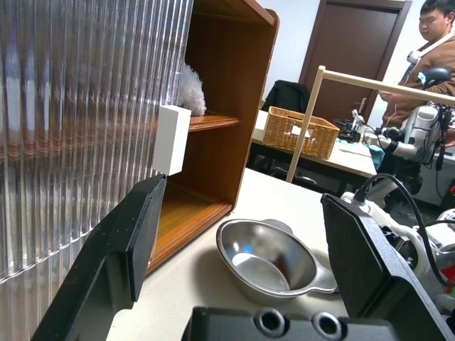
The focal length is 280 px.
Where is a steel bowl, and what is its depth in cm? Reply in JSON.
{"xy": [275, 269], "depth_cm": 38.6}
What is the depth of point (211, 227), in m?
0.45
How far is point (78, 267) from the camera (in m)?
0.07
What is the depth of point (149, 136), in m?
0.23
